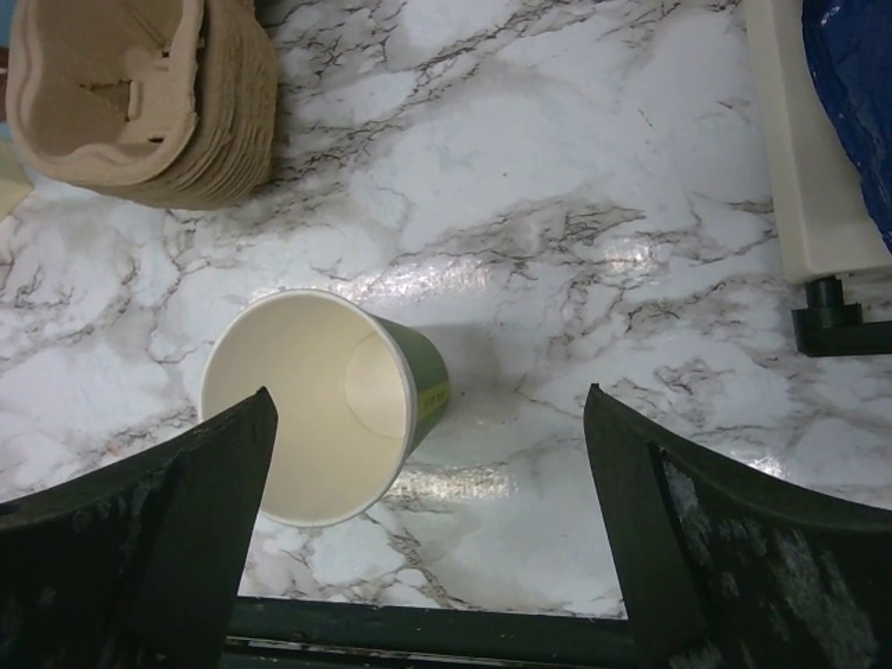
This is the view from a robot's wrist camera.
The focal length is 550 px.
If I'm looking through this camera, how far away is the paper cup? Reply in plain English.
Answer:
About 315 millimetres.
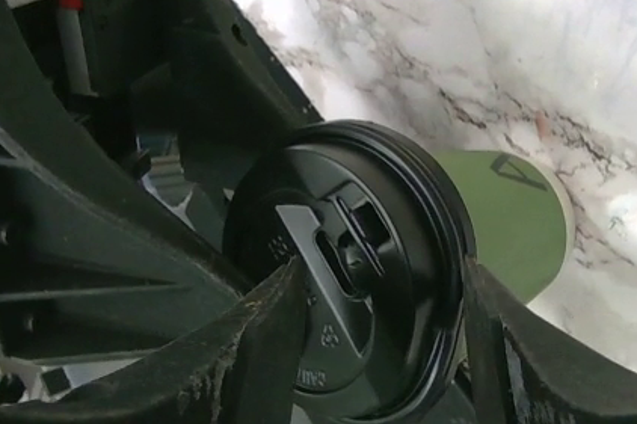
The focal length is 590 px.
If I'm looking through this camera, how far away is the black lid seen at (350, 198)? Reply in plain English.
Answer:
About 150 millimetres.
